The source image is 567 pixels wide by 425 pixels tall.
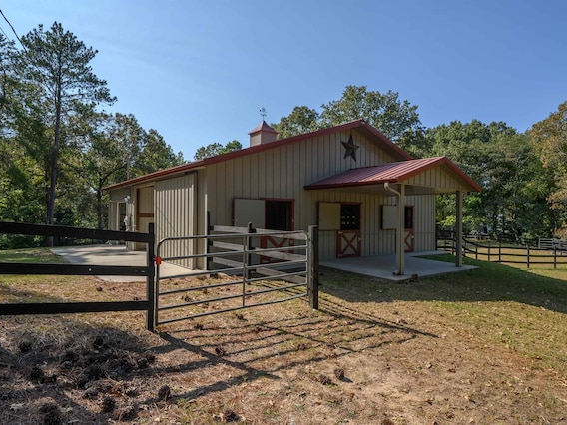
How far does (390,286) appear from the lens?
799 centimetres

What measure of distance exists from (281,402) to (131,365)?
153cm

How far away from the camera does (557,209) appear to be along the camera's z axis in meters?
28.9

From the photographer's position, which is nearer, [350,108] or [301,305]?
[301,305]

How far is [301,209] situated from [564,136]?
18926 millimetres

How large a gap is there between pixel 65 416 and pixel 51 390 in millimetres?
471

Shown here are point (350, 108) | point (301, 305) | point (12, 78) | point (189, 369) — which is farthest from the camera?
point (350, 108)

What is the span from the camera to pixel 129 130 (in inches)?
1091

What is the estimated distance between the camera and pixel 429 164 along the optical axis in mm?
8953

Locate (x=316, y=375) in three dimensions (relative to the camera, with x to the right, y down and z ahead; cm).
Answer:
(33, 163, 338)

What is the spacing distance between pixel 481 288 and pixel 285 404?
7.51 metres

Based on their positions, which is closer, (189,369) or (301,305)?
(189,369)

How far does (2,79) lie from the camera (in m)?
16.5

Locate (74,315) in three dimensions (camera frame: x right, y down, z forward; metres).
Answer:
(-2.85, 1.41, 4.58)

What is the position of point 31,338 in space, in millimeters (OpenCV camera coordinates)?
(-2703, 1353, 3591)

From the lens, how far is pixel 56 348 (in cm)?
346

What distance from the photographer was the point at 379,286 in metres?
7.95

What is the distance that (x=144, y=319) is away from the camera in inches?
184

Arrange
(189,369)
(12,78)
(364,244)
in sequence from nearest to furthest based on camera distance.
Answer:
(189,369)
(364,244)
(12,78)

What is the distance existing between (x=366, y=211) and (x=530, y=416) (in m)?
10.2

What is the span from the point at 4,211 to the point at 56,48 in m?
11.3

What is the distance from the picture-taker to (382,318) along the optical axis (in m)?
5.54
